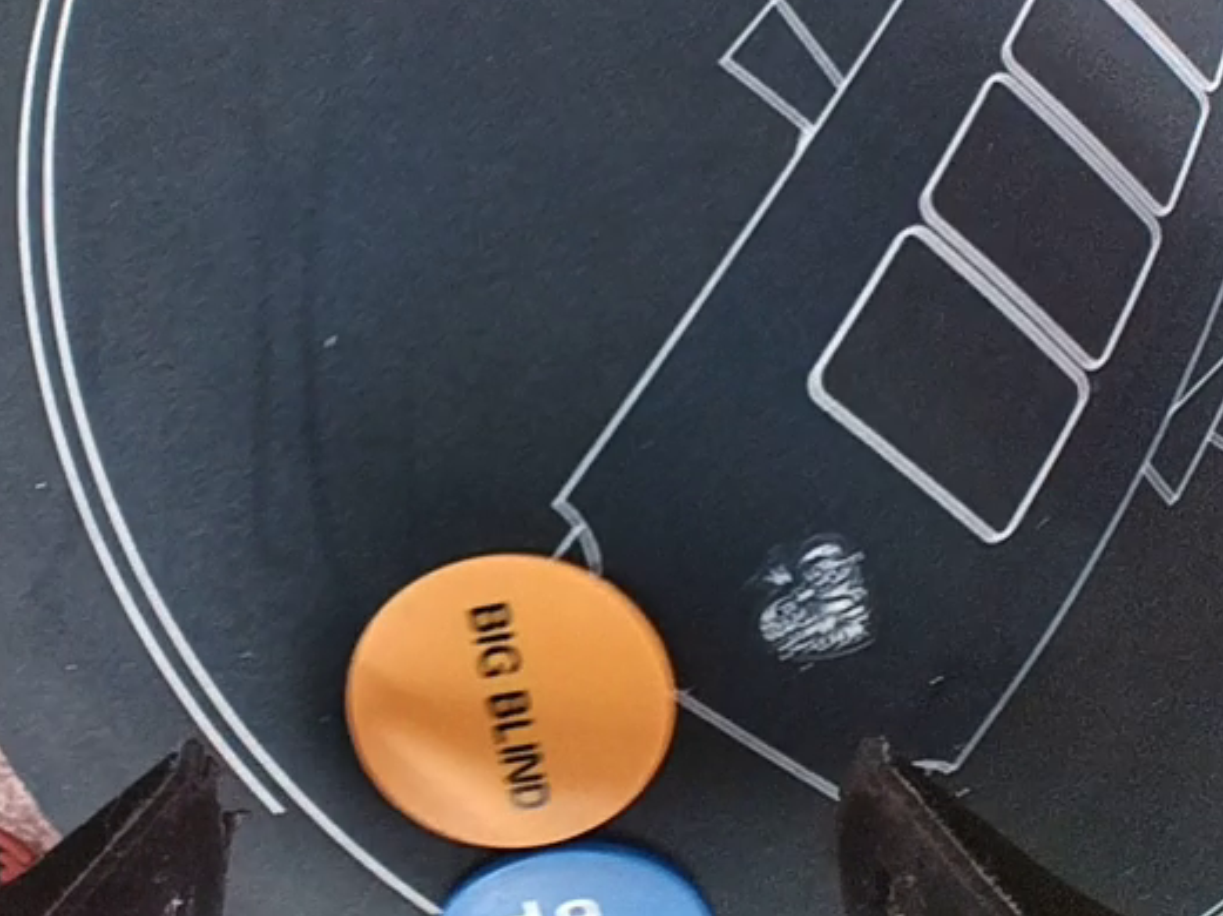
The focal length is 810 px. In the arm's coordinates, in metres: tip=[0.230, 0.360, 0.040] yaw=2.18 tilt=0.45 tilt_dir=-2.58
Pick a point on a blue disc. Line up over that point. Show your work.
Blue disc: pixel (580, 903)
Spot straight below the gripper: (530, 745)
Gap right in the picture: about 0.008 m
Gap up in the picture: about -0.032 m
Picture right, in the arm's axes = (cos(yaw), sin(yaw)) = (cos(2.18), sin(2.18)) = (-0.572, 0.820)
Picture up, in the arm's axes = (-sin(yaw), cos(yaw)) = (-0.820, -0.572)
Move = gap right * picture right + gap up * picture up = 0.008 * (-0.572, 0.820) + (-0.032) * (-0.820, -0.572) = (0.022, 0.025) m
Goal = tip + move = (0.230, 0.360) + (0.022, 0.025) = (0.252, 0.385) m
Length of the move = sqrt(0.022^2 + 0.025^2) = 0.033 m
Lined up already (within 0.02 m)? 0.033 >= 0.02, so no
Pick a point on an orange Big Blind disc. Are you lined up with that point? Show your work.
Orange Big Blind disc: pixel (512, 691)
Spot straight below the gripper: (530, 745)
Gap right in the picture: about -0.002 m
Gap up in the picture: about 0.009 m
Picture right, in the arm's axes = (cos(yaw), sin(yaw)) = (cos(2.18), sin(2.18)) = (-0.572, 0.820)
Picture up, in the arm's axes = (-sin(yaw), cos(yaw)) = (-0.820, -0.572)
Move = gap right * picture right + gap up * picture up = -0.002 * (-0.572, 0.820) + 0.009 * (-0.820, -0.572) = (-0.006, -0.007) m
Goal = tip + move = (0.230, 0.360) + (-0.006, -0.007) = (0.224, 0.353) m
Length of the move = sqrt((-0.006)^2 + (-0.007)^2) = 0.009 m
Lined up (within 0.02 m)? 0.009 < 0.02, so yes
